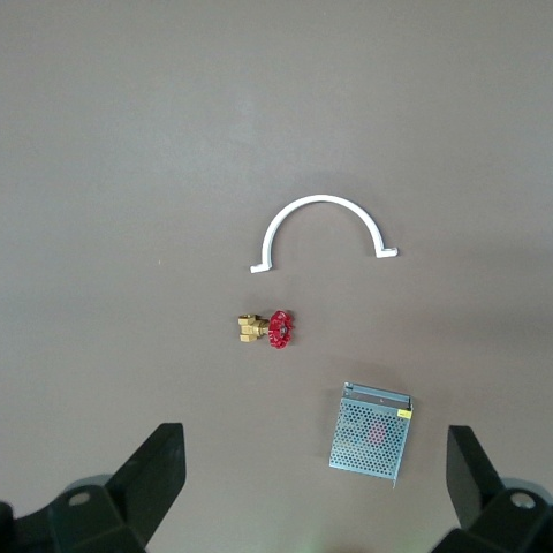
(1) How far in front of the tool tip does the white half-round clamp sit along the gripper's axis, ignoring sideways offset? Answer in a sentence.
Solution: It's 429 millimetres.
(2) Tell me the sideways distance I'd have to cover to line up with the white half-round clamp. Tell me briefly.
Solution: About 60 millimetres to the right, I think.
(3) Robot, how far up or down in your own frame do you need to shift to line up with the white half-round clamp? Answer in a sentence.
Solution: You need 62 millimetres up.
